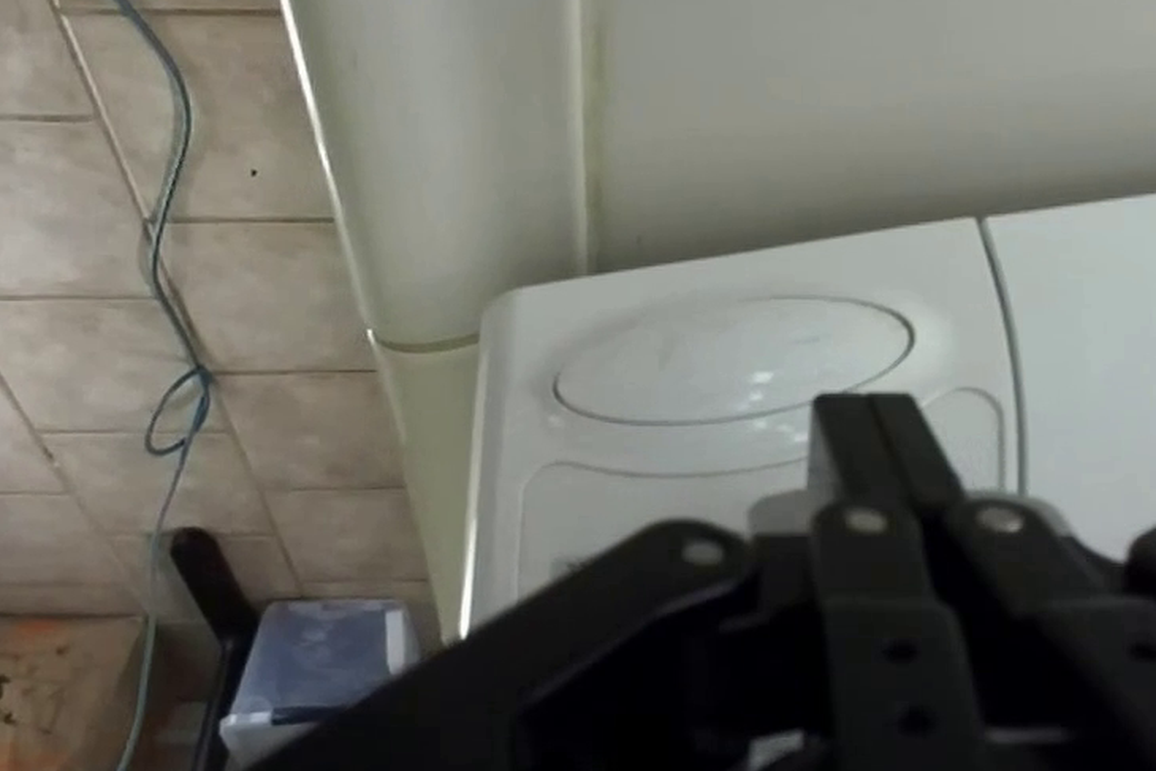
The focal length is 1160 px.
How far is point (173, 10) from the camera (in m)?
1.25
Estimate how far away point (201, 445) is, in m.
1.83
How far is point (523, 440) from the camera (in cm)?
20.6
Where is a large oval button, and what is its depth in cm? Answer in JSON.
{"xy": [721, 361], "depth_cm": 20.6}
